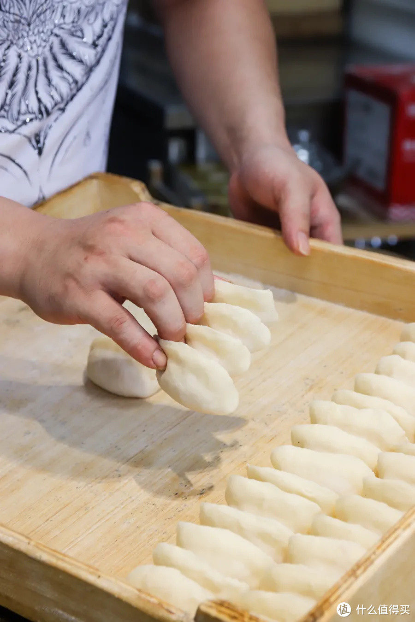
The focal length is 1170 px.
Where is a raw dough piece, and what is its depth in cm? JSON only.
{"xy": [323, 468], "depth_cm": 75.3}
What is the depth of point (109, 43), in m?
1.031
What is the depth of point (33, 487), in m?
0.794
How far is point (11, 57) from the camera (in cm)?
95.6
